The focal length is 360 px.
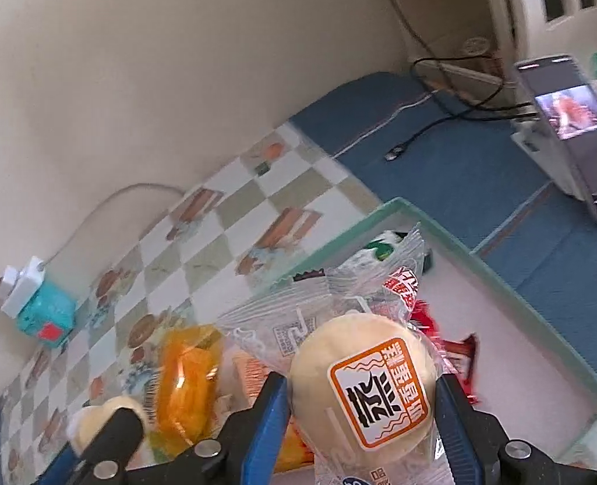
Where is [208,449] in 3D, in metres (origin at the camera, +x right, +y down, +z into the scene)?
(-0.023, 0.048, 0.074)

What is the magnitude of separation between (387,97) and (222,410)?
443 mm

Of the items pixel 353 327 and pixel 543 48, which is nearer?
pixel 353 327

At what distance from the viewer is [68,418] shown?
0.374 metres

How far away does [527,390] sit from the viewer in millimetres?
176

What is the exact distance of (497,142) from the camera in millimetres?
327

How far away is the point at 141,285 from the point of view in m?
0.457

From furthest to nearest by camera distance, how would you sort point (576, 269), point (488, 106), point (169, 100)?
point (169, 100)
point (488, 106)
point (576, 269)

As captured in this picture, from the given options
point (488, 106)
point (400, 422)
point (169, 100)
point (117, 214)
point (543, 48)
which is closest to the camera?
point (400, 422)

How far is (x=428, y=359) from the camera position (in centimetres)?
10.5

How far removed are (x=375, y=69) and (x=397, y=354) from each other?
578 mm

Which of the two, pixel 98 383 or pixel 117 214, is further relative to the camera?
pixel 117 214

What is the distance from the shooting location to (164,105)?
471 millimetres

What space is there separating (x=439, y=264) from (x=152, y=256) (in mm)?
389

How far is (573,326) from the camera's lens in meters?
0.186

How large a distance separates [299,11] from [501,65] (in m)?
0.302

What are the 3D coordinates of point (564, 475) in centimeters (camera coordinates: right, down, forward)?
(6.0, 5.3, 5.2)

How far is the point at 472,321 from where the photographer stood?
22.4cm

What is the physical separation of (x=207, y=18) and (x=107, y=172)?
0.260 m

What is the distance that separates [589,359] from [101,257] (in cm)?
64.4

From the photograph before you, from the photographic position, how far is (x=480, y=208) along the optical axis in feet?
0.934

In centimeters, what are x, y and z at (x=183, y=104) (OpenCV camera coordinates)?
(-17.4, -20.4, 48.3)

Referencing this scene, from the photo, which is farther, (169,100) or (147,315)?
(169,100)
